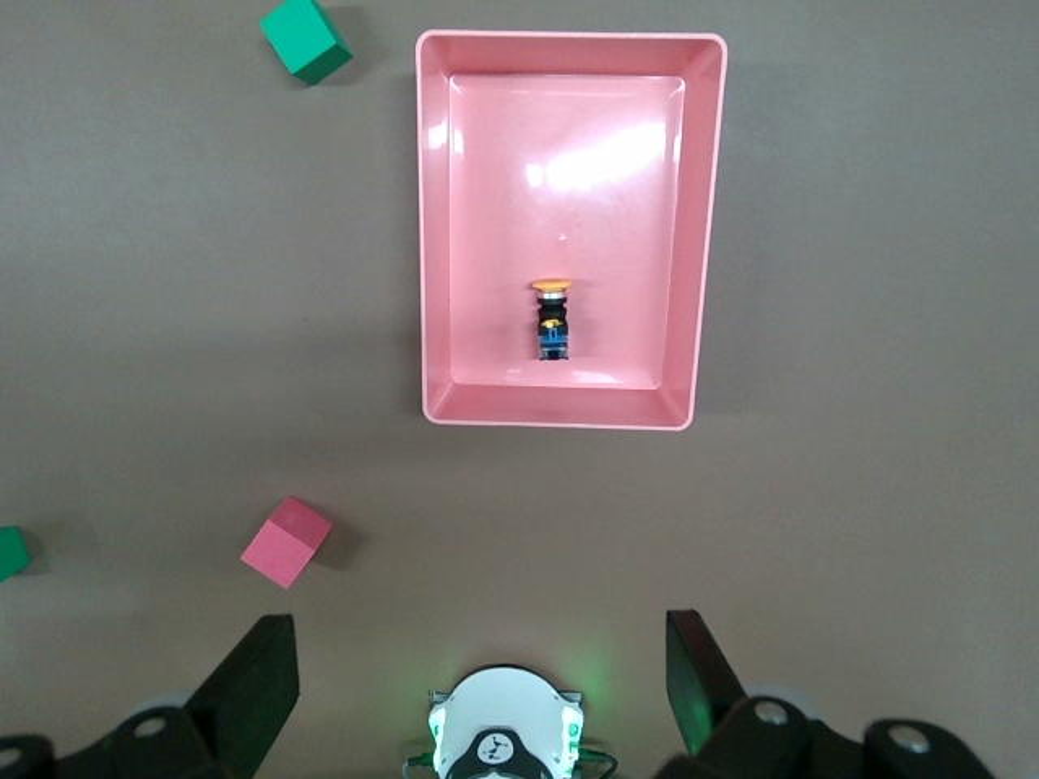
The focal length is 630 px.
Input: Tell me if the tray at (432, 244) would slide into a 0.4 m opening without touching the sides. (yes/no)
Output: yes
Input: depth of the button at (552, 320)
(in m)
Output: About 0.597 m.
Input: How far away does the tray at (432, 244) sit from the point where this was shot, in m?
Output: About 0.571 m from the camera.
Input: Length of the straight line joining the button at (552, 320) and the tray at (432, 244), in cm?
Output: It comes to 13.1 cm.
